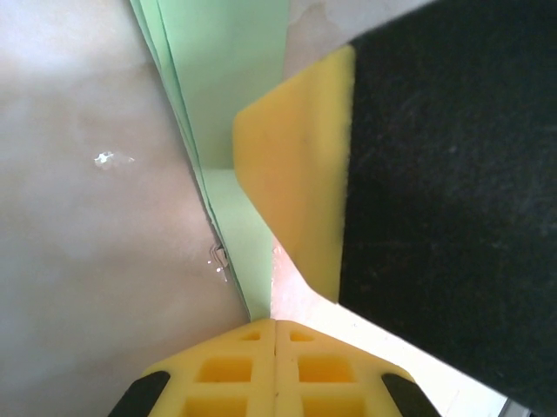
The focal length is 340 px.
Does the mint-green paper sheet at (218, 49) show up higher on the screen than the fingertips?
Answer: Yes.
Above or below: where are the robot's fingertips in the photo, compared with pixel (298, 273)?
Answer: Below.
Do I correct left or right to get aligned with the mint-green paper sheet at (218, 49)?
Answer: Left.
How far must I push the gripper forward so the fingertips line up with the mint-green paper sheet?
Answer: 0.016 m.
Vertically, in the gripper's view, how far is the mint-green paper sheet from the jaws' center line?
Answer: Up by 0.071 m.
